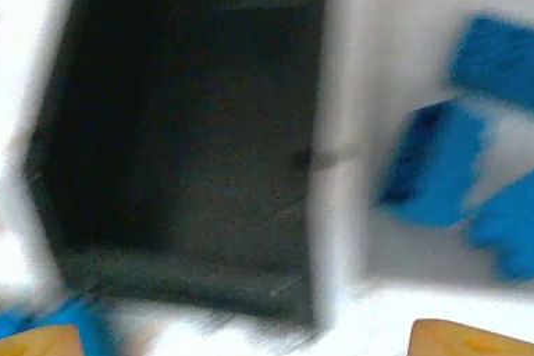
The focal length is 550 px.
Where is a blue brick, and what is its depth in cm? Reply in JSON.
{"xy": [505, 60], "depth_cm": 23.2}
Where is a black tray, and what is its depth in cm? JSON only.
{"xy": [168, 164], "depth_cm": 28.1}
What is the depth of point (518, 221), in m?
0.197
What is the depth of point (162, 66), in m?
0.303
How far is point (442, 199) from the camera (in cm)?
21.1
